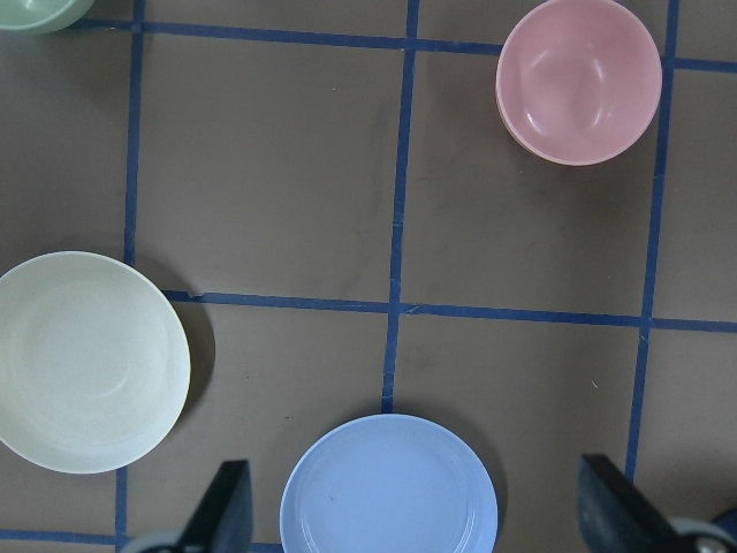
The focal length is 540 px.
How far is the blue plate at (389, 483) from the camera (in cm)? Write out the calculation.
Actual size ≈ 18.8 cm
Edges: (287, 483), (491, 483)
Size in pixels = 491 - 287 = 204 px
Distance = focal length * actual size / size in pixels = 540 * 18.8 / 204 = 49.8 cm
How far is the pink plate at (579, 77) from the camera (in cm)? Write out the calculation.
Actual size ≈ 13.4 cm
Edges: (496, 82), (660, 82)
Size in pixels = 660 - 496 = 164 px
Distance = focal length * actual size / size in pixels = 540 * 13.4 / 164 = 44.1 cm
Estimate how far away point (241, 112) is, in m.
0.486
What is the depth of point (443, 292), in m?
0.501
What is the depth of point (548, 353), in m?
0.507
